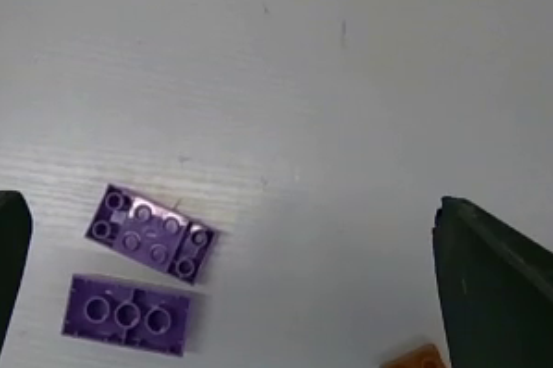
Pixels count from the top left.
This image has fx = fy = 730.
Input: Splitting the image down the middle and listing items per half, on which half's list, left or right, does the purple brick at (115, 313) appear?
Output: left
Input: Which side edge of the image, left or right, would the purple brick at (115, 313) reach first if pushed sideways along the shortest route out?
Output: left
